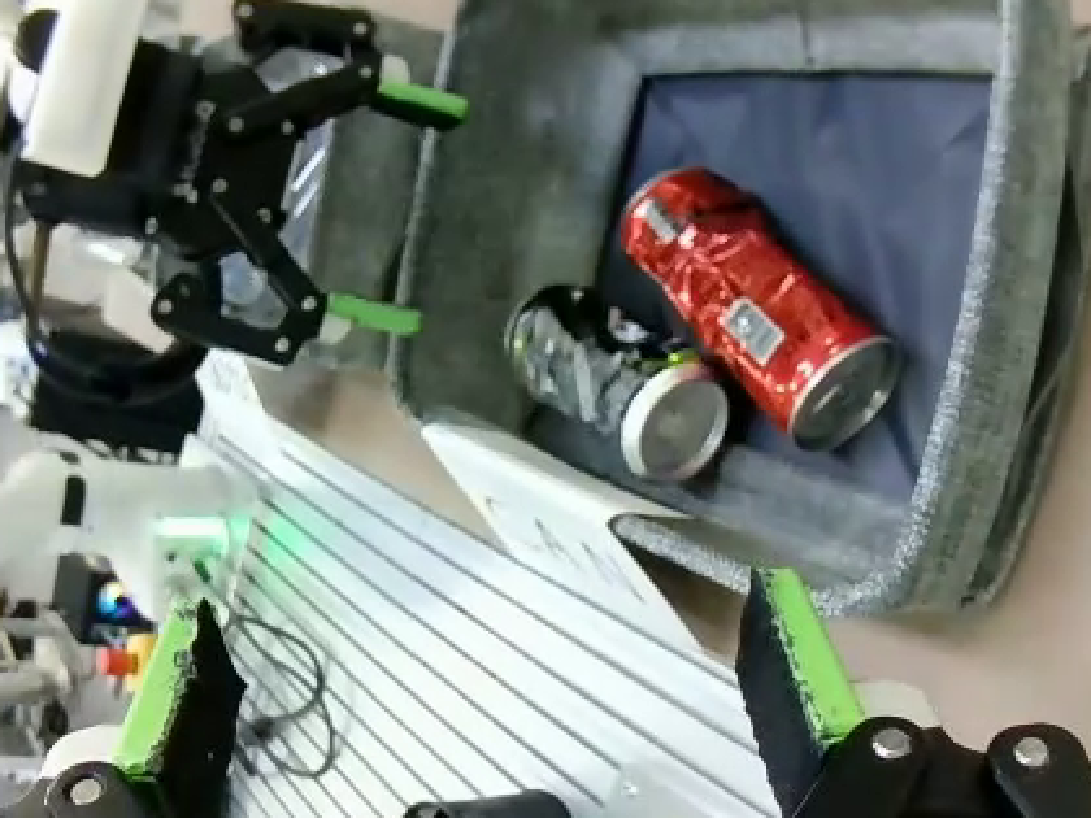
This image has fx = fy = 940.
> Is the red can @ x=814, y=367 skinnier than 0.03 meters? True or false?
False.
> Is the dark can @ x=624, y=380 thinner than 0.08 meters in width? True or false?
True.
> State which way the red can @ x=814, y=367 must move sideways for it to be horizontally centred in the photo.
Left.
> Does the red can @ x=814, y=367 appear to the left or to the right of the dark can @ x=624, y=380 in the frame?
Right.
